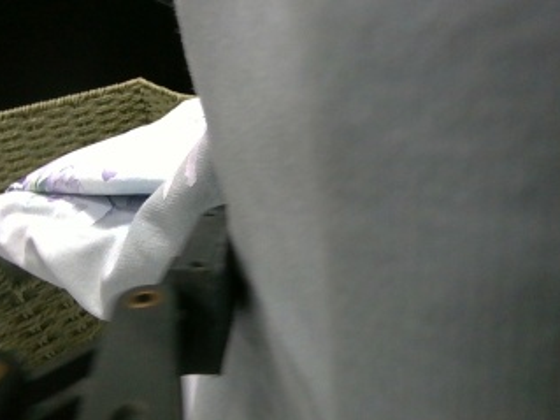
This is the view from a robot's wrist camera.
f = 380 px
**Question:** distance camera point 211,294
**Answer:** Maybe 75mm.

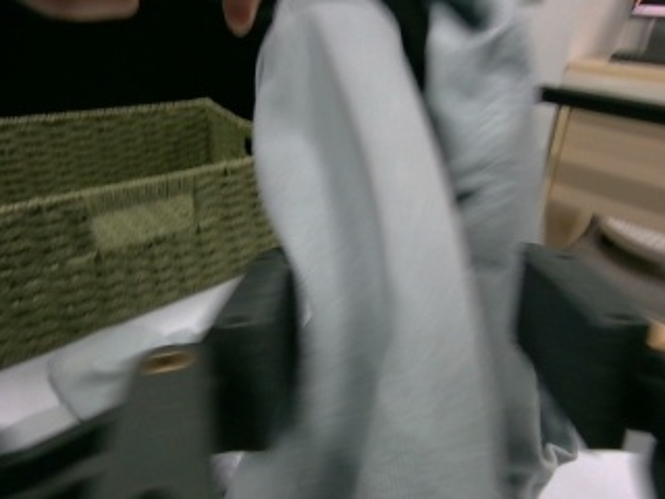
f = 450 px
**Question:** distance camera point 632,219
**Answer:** Maybe 1229mm.

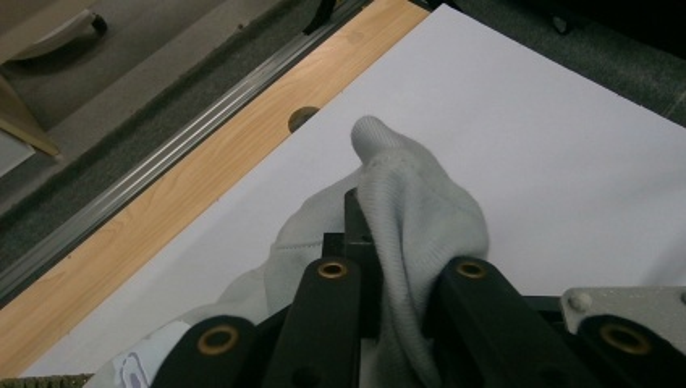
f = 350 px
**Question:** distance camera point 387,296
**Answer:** Maybe 83mm.

